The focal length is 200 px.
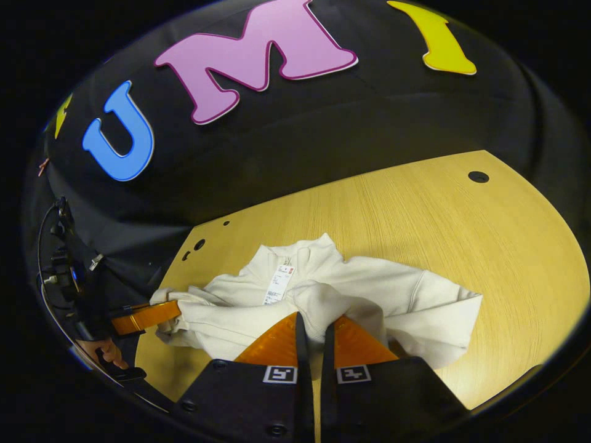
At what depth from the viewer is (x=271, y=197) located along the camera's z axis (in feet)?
1.96

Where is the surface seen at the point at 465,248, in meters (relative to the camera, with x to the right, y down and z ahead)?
(0.269, 0.048, 0.227)

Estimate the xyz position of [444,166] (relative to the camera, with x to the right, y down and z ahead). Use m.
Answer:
(0.392, -0.173, 0.399)

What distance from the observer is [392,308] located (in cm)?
21.7

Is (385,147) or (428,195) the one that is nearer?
(428,195)

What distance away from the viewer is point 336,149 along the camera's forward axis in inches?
17.67

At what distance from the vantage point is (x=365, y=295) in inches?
9.98

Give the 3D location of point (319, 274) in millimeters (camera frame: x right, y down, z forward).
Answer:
(40, 101, 322)

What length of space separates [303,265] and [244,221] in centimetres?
33.3

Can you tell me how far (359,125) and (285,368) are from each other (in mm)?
479

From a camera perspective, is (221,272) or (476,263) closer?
(476,263)

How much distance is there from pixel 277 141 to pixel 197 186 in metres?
0.28

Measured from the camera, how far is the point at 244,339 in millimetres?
148

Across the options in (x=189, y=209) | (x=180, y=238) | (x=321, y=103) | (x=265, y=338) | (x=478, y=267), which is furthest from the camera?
(x=180, y=238)

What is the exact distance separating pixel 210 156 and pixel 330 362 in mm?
504

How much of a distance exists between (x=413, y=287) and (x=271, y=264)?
0.27 m

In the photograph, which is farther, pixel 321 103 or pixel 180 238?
pixel 180 238

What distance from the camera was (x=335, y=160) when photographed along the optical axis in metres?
0.48

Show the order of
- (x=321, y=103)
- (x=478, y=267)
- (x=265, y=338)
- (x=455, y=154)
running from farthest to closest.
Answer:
(x=455, y=154), (x=321, y=103), (x=478, y=267), (x=265, y=338)

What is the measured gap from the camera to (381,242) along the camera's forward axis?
12.93 inches

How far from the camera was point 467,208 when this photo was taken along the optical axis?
27.6 centimetres

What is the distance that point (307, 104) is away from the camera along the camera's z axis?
34.8 cm

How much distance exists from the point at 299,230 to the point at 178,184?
0.38m
